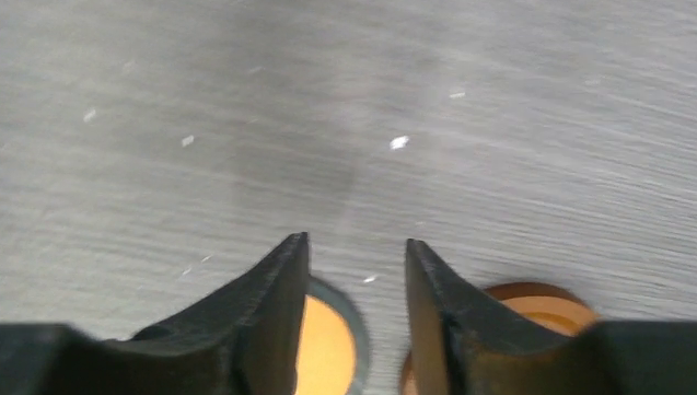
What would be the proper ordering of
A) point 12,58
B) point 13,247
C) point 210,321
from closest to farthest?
point 210,321 → point 12,58 → point 13,247

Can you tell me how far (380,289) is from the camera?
0.21 meters

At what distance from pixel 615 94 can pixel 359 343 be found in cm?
15.4

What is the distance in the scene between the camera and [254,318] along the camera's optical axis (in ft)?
0.28

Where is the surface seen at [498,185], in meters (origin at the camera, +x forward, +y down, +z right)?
(0.199, -0.005, 0.064)

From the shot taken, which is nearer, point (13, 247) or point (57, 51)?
point (57, 51)

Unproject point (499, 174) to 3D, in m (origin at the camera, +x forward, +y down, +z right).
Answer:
(0.198, -0.010, 0.064)

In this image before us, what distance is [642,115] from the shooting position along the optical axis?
0.20 m

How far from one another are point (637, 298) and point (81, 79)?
0.859 ft

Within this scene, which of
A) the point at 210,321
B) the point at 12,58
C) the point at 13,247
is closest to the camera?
the point at 210,321

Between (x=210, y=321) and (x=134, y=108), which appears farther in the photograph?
(x=134, y=108)

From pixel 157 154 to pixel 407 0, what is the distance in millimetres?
109

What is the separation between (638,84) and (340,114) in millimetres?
123

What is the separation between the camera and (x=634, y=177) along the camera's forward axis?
20.5 centimetres

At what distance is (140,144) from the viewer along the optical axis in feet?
0.58

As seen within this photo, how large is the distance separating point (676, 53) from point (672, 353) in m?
0.20

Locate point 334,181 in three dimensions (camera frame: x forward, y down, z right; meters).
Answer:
(0.191, -0.007, -0.006)

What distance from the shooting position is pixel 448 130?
188mm

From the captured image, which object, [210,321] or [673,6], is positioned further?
[673,6]

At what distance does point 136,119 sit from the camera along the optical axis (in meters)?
0.17

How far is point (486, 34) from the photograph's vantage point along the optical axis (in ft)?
0.58

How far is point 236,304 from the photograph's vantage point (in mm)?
92
